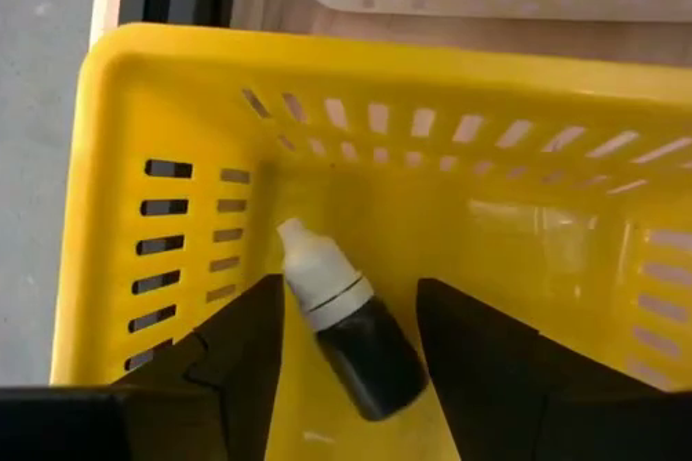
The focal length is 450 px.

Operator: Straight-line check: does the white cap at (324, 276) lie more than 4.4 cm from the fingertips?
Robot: no
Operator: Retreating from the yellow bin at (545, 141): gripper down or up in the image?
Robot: down
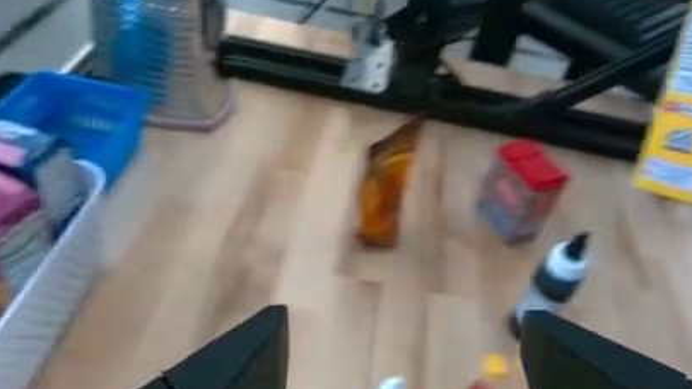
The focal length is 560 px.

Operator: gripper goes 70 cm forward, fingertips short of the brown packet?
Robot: no
